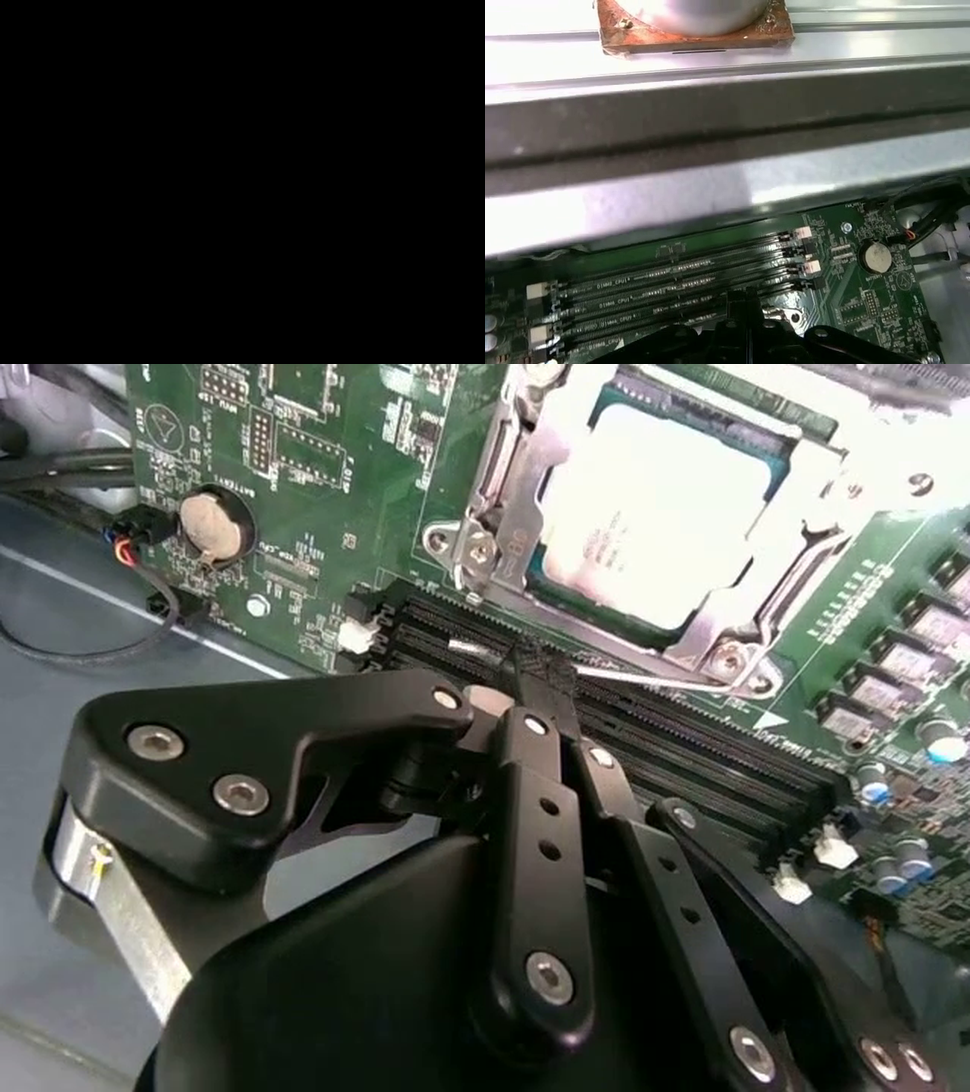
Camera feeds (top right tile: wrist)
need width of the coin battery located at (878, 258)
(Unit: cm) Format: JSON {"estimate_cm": 2.4}
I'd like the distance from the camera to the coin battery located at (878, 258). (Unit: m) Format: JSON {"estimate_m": 0.199}
